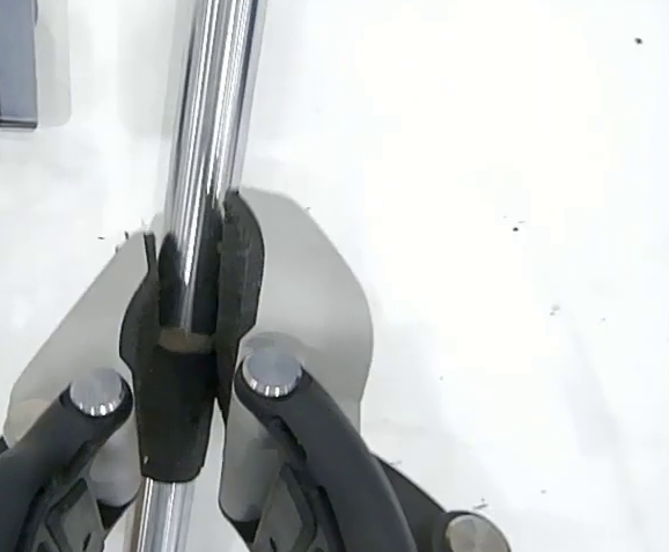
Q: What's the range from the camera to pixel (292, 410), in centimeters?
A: 7.5 cm
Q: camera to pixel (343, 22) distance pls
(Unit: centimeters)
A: 12.8 cm
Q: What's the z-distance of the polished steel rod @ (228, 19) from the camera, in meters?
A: 0.099 m
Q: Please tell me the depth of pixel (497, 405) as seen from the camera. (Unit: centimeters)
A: 15.3 cm
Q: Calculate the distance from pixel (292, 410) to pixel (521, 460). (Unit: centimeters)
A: 10.3 cm
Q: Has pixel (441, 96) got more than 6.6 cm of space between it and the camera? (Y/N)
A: Y
